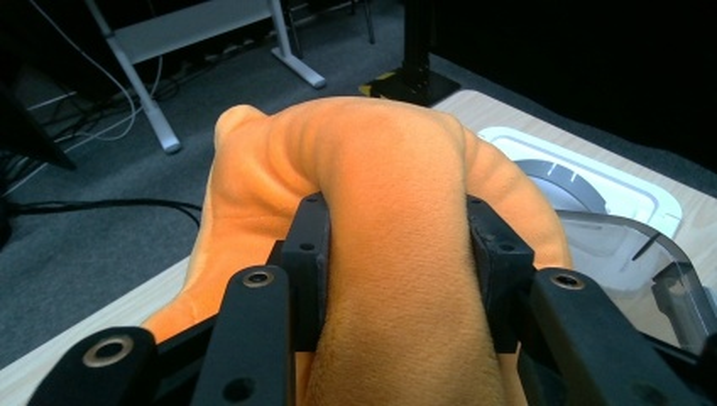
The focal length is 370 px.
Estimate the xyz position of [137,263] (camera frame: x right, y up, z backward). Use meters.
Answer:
(-0.738, -0.200, -1.220)

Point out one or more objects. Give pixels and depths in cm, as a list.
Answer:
- orange plush (398, 212): 8.7 cm

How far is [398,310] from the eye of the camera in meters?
0.077

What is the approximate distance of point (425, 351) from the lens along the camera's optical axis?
7.4 centimetres

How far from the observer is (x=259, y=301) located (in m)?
0.066

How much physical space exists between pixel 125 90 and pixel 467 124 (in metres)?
1.858

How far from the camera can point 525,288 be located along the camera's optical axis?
0.079 m

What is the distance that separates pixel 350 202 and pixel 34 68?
2335 mm

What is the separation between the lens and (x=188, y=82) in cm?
201.0

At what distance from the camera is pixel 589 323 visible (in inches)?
2.37

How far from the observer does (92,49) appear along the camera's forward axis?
165.6 centimetres

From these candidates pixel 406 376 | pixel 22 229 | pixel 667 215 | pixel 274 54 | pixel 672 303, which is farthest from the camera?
pixel 274 54

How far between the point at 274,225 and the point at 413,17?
5.171ft

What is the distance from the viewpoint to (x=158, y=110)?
1.765m

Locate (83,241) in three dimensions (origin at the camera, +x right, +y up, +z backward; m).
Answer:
(-0.984, -0.135, -1.303)

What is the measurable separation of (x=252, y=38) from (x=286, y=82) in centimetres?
60.9

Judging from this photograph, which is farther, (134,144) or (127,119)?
(127,119)

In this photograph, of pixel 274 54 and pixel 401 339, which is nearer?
pixel 401 339
